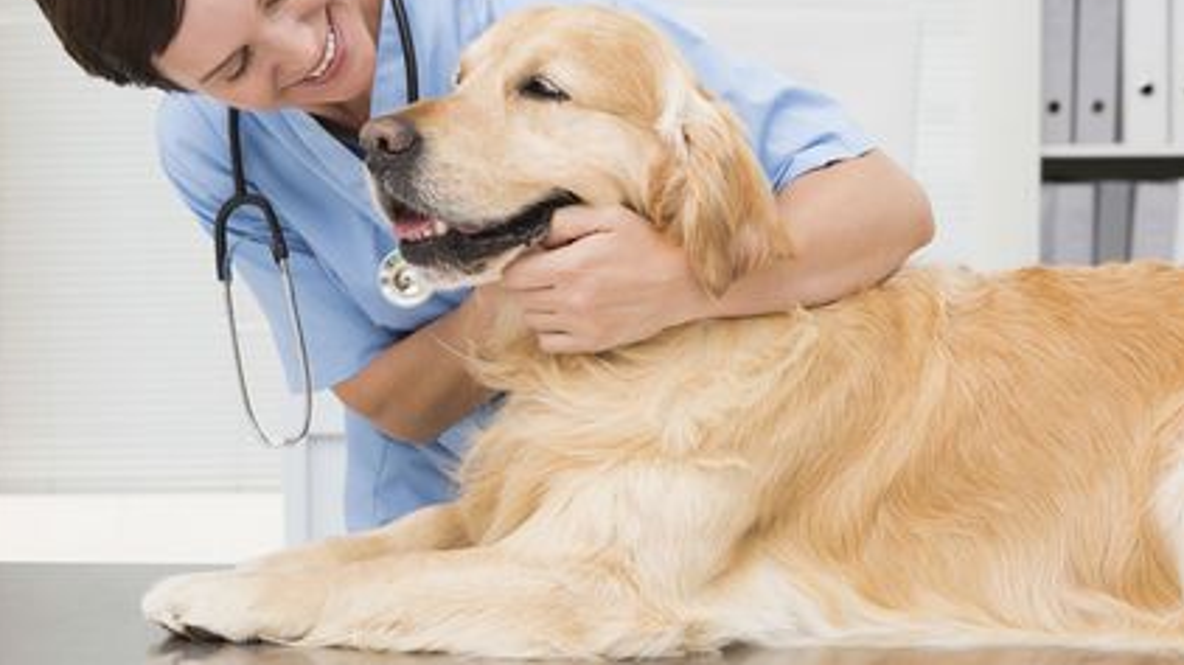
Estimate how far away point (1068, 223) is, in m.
3.643
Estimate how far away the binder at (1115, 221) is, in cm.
364.3
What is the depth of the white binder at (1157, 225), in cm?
360.7
